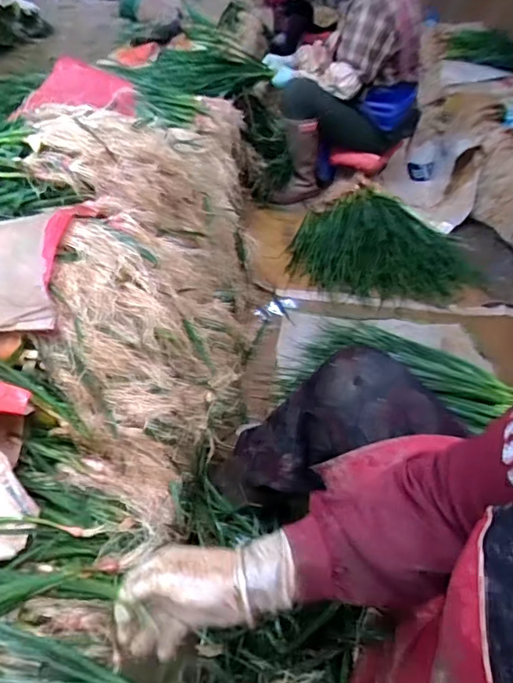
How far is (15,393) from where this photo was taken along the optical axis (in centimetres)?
63.6

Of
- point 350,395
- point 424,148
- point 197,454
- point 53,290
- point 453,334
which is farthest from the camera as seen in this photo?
point 424,148

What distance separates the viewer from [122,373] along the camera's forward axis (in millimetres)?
714

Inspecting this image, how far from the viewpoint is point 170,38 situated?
235.9 cm

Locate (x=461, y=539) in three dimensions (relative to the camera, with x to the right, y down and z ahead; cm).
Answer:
(17.0, 16.5, 41.8)

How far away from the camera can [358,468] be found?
21.93 inches

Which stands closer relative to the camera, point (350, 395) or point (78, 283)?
point (350, 395)

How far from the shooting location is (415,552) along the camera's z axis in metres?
0.420

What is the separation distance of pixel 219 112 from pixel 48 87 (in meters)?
0.605

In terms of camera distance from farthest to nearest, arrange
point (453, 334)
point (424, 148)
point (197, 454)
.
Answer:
point (424, 148)
point (453, 334)
point (197, 454)

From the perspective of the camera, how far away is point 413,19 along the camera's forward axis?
178.5 cm

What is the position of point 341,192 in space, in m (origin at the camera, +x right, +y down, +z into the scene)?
(0.327, -0.574, 1.940)

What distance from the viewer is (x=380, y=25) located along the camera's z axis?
1710 mm

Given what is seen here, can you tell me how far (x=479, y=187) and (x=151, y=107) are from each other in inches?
51.81

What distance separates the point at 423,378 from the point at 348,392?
492 millimetres

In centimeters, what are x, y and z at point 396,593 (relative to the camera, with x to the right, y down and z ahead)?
(11.6, 21.0, 41.9)

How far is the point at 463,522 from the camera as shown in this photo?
1.384ft

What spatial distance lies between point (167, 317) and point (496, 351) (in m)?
1.052

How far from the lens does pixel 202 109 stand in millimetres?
1562

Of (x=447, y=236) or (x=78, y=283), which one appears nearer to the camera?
(x=78, y=283)

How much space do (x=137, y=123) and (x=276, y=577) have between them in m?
0.792

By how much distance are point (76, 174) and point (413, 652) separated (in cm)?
74.4
